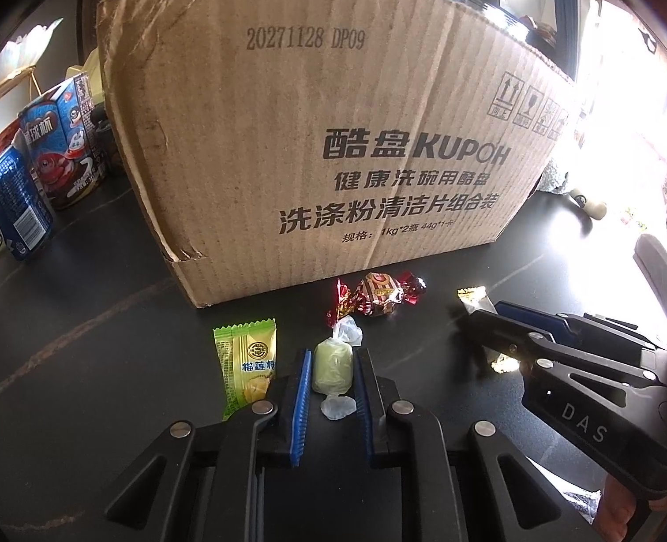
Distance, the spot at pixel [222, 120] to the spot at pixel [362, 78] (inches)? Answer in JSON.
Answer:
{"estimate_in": 1.7}
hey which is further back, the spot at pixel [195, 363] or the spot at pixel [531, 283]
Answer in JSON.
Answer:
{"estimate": "spot at pixel [531, 283]"}
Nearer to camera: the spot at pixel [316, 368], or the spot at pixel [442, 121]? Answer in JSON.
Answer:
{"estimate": "spot at pixel [442, 121]"}
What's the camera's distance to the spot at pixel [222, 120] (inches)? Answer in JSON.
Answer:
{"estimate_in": 2.6}
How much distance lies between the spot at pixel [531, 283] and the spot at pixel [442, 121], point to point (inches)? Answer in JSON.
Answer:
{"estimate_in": 6.7}
